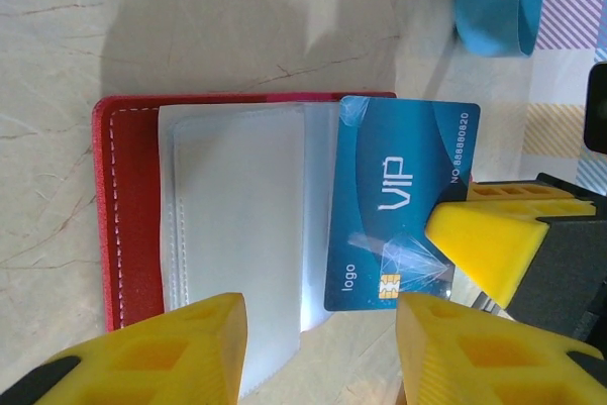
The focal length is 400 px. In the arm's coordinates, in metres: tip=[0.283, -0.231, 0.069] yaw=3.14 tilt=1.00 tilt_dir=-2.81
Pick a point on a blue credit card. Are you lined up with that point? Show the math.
Blue credit card: pixel (398, 193)
Where the gripper would land if lowered vertically: (208, 273)
Gap right in the picture: about 0.066 m
Gap up in the picture: about 0.014 m
Picture right, in the arm's axes = (cos(yaw), sin(yaw)) = (cos(3.14), sin(3.14)) = (-1.000, 0.002)
Picture up, in the arm's axes = (-sin(yaw), cos(yaw)) = (-0.002, -1.000)
Move = gap right * picture right + gap up * picture up = 0.066 * (-1.000, 0.002) + 0.014 * (-0.002, -1.000) = (-0.066, -0.014) m
Target = tip + move = (0.283, -0.231) + (-0.066, -0.014) = (0.217, -0.245) m
Distance to move = sqrt((-0.066)^2 + (-0.014)^2) = 0.067 m
Lined up (within 0.02 m)? 0.067 >= 0.02, so no
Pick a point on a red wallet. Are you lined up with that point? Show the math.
Red wallet: pixel (126, 203)
Where the gripper would land if lowered vertically: (208, 273)
Gap right in the picture: about -0.019 m
Gap up in the picture: about 0.025 m
Picture right, in the arm's axes = (cos(yaw), sin(yaw)) = (cos(3.14), sin(3.14)) = (-1.000, 0.002)
Picture up, in the arm's axes = (-sin(yaw), cos(yaw)) = (-0.002, -1.000)
Move = gap right * picture right + gap up * picture up = -0.019 * (-1.000, 0.002) + 0.025 * (-0.002, -1.000) = (0.019, -0.025) m
Target = tip + move = (0.283, -0.231) + (0.019, -0.025) = (0.302, -0.256) m
Distance to move = sqrt(0.019^2 + (-0.025)^2) = 0.031 m
Lined up (within 0.02 m)? 0.031 >= 0.02, so no
